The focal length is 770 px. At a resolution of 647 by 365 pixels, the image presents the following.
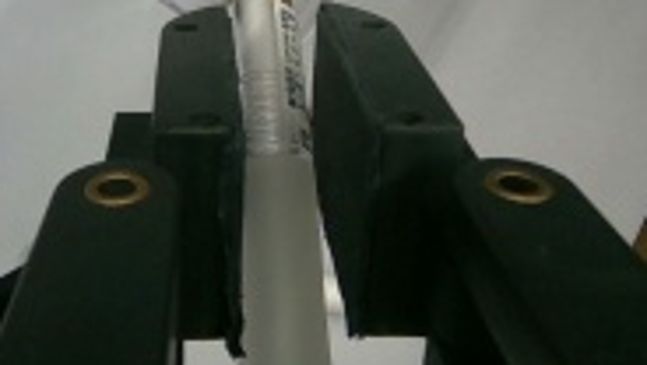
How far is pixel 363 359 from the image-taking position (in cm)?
27.6

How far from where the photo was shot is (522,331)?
66 millimetres

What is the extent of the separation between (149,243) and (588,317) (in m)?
0.037

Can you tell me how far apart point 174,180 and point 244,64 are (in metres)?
0.028

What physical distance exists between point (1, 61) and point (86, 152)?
0.046 meters

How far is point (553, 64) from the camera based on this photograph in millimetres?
331

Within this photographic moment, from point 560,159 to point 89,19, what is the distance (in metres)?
0.193

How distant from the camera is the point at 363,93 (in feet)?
0.287

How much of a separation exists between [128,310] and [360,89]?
0.040 metres

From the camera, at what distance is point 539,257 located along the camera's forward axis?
7.0cm

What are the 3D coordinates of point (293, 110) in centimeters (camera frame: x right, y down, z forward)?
(-0.4, -0.9, 9.9)

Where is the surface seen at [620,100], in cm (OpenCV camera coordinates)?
(12.2, -3.6, 33.6)

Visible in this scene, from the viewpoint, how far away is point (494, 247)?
0.234ft

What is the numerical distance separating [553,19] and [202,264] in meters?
0.285

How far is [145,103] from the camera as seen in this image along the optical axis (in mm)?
274

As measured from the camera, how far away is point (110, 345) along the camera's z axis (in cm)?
5.9

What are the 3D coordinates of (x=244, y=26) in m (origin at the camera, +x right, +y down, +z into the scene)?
(-0.011, -0.021, 0.101)

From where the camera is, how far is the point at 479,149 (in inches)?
12.20
